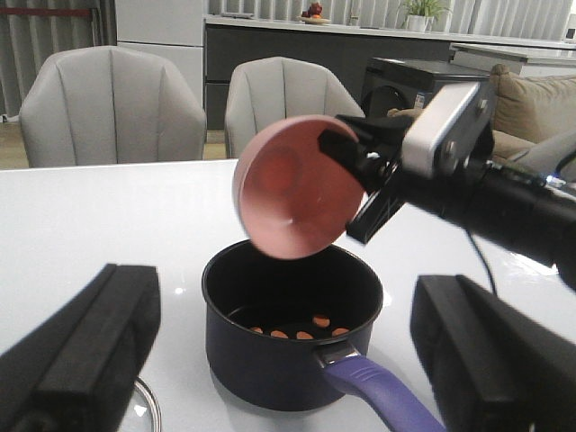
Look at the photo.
The spot at pixel x=112, y=283 is at a depth of ten centimetres.
The depth at the spot at pixel x=223, y=409 is thirty-eight centimetres.
In this image, the depth of the spot at pixel x=265, y=416 is roughly thirty-eight centimetres.
